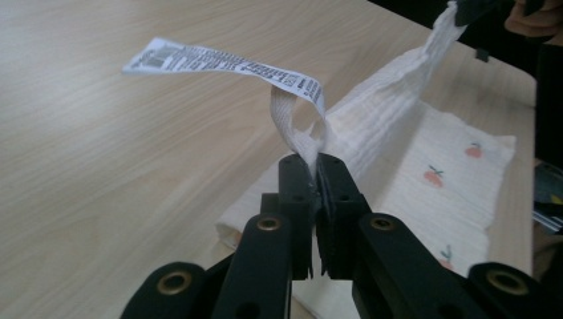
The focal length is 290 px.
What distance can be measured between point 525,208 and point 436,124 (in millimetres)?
112

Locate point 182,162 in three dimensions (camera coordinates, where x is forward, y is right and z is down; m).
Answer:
(0.213, -0.073, 0.002)

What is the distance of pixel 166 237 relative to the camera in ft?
0.578

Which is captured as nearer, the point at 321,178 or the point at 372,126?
the point at 321,178

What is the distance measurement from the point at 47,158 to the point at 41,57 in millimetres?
125

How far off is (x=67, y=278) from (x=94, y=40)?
24.2 centimetres

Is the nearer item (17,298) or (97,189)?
(17,298)

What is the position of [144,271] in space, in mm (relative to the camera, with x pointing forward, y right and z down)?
(161, -77, 63)

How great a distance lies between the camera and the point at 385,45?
420 millimetres

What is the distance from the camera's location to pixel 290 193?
8.2cm

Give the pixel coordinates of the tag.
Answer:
[226,65]

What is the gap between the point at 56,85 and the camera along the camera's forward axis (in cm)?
23.7

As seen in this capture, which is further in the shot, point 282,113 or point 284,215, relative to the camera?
point 282,113

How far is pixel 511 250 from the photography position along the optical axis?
22.3 centimetres

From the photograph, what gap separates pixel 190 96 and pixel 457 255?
9.97 inches

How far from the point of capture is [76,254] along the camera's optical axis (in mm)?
159

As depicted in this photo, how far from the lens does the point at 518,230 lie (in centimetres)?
23.8

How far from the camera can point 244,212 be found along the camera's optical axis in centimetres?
18.8
